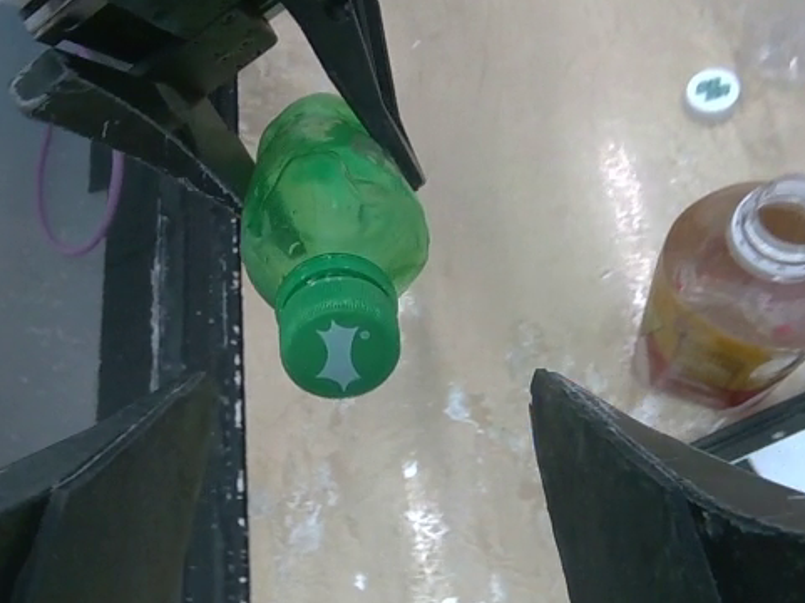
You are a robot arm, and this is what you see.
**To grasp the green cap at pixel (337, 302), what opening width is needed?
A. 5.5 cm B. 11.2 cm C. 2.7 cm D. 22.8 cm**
C

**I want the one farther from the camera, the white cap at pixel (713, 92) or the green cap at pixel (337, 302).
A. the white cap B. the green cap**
A

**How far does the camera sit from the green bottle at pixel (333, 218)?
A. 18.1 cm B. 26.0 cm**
A

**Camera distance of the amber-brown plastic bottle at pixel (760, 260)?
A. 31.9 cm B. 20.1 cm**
B

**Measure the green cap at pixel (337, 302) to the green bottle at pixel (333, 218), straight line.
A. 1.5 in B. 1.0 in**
A

